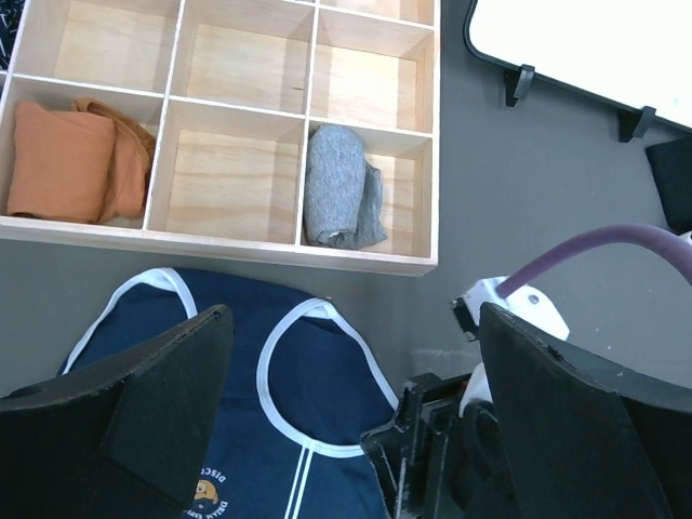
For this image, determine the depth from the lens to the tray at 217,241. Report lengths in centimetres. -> The tray at 217,241 sits about 31.0 centimetres away.
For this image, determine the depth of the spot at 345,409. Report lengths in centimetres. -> The spot at 345,409 sits about 34.5 centimetres away.
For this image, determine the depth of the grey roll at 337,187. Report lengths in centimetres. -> The grey roll at 337,187 sits about 33.9 centimetres away.
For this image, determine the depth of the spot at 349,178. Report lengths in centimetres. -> The spot at 349,178 sits about 34.1 centimetres away.
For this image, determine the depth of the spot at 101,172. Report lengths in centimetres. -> The spot at 101,172 sits about 31.7 centimetres away.
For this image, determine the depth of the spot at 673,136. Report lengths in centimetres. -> The spot at 673,136 sits about 46.9 centimetres away.
